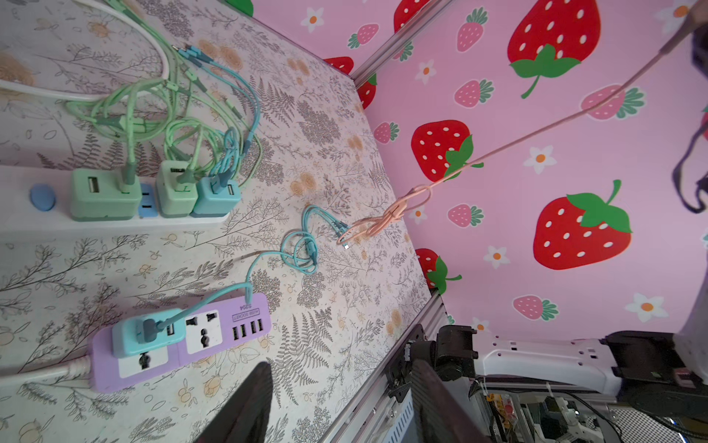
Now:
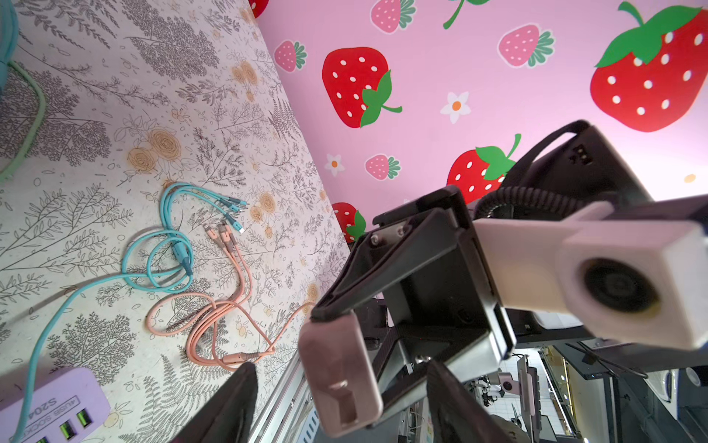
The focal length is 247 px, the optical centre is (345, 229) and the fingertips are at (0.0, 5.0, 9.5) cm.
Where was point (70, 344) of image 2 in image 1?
[253, 284]
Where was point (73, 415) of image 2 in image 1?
[256, 320]
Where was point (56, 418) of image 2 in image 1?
[249, 316]
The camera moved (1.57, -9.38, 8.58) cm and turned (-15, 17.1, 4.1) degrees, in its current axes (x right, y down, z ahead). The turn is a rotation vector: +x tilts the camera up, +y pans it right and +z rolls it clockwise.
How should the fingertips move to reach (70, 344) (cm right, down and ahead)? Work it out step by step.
Match in image 1: (253, 284)
Lens distortion: small
With the camera's turn undone = (253, 284) rotated by (15, -17.1, -4.1) degrees = (162, 232)
Shift in y = 232 - 344 = -112 px
Pixels from centre = 232 - 229 = 3 px
Depth = (focal length · move down - pixels from centre · move ahead) / shift = (247 · (-9.38) - 3 · 8.58) / (-112) = (-2316.86 - 25.74) / (-112) = -2342.6 / (-112) = 20.9 cm
Right of the camera ≈ -23.4 cm
Down from the camera ≈ 9.1 cm
From the fingertips = (right, down, depth) - fingertips = (-23.4, 9.1, 20.9) - (0.0, 5.0, 9.5) = (-23.4, 4.1, 11.4) cm
If I closed now, would that point be between the fingertips? no
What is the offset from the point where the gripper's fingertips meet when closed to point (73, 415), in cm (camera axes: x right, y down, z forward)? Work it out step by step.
Match in image 1: (256, 320)
Lens distortion: small
With the camera's turn undone = (256, 320) rotated by (15, -17.1, -4.1) degrees = (175, 269)
Shift in y = 269 - 415 = -146 px
Pixels from centre = 269 - 229 = 40 px
Depth = (focal length · move down - pixels from centre · move ahead) / shift = (247 · (-9.38) - 40 · 8.58) / (-146) = (-2316.86 - 343.2) / (-146) = -2660.06 / (-146) = 18.2 cm
Right of the camera ≈ -20.1 cm
Down from the camera ≈ 12.9 cm
From the fingertips = (right, down, depth) - fingertips = (-20.1, 12.9, 18.2) - (0.0, 5.0, 9.5) = (-20.1, 7.9, 8.7) cm
If I closed now, would that point be between the fingertips? no
